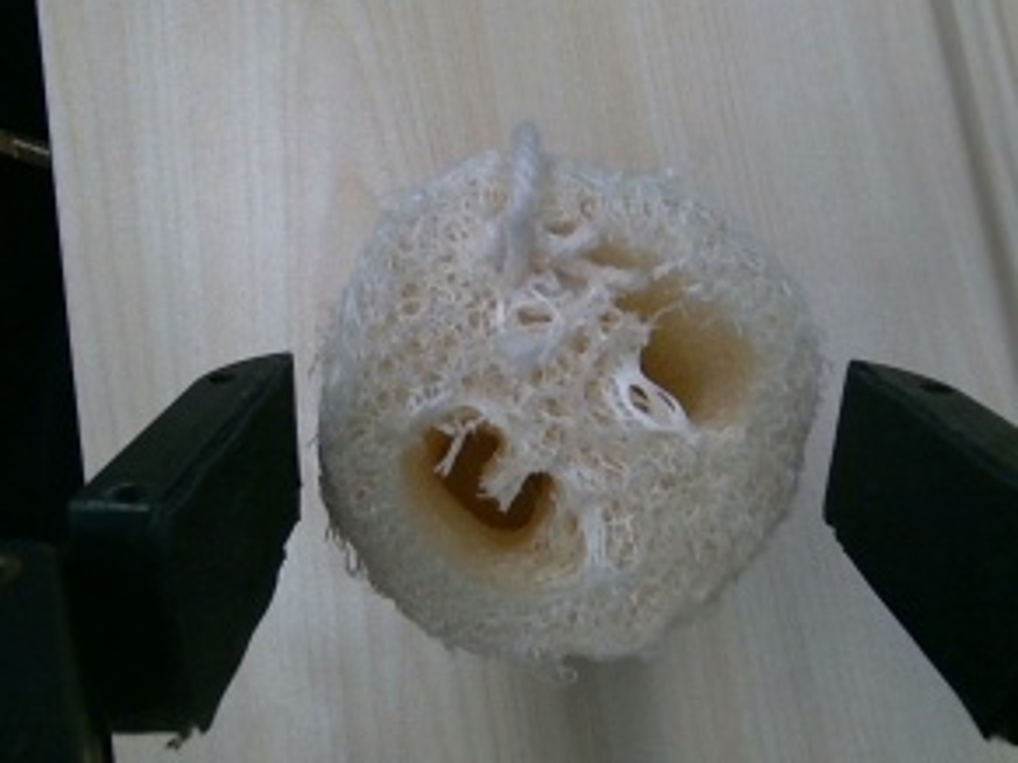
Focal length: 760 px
the pale round loofah sponge z-depth	0.090 m
the pale round loofah sponge grip opening	0.059 m
